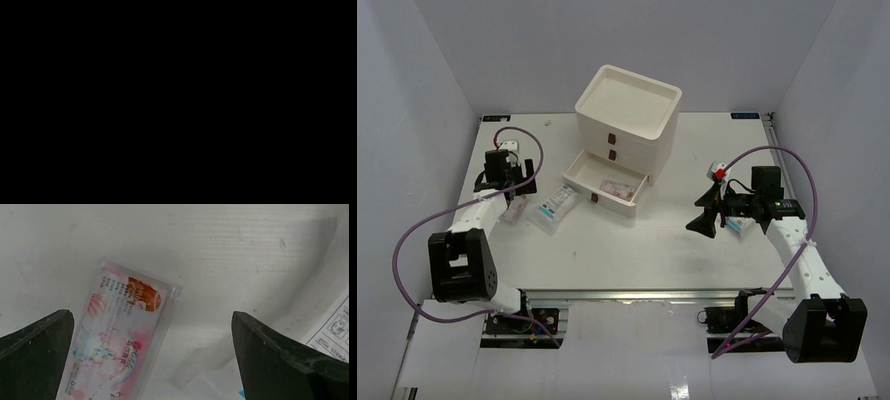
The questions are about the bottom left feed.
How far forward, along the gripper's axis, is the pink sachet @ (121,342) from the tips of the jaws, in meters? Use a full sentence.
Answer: The along-axis distance from the fingertips to the pink sachet @ (121,342) works out to 0.021 m.
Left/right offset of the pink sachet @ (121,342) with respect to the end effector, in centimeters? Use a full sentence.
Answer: Relative to the jaws, the side-to-side position of the pink sachet @ (121,342) is 2.4 cm to the left.
